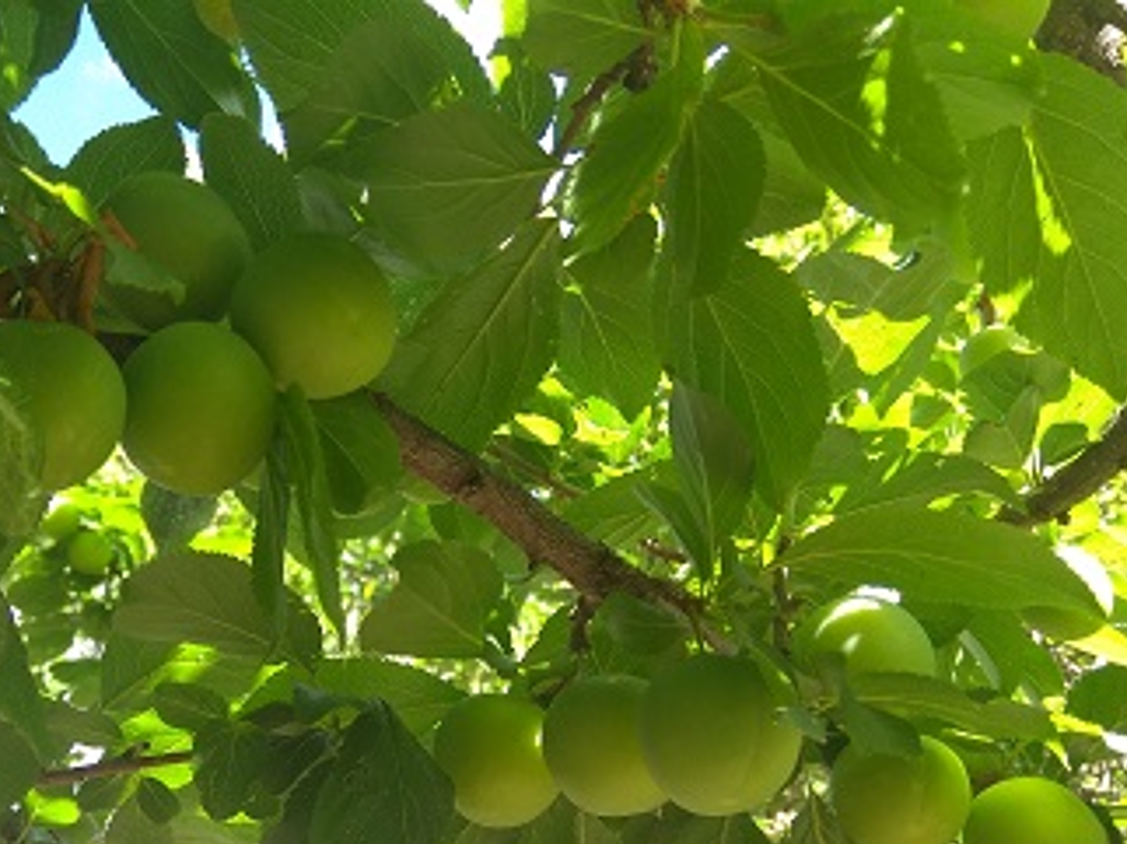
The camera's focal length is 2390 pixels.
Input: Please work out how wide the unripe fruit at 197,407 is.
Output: around 1.2 in
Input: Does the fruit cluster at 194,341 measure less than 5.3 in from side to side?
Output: yes
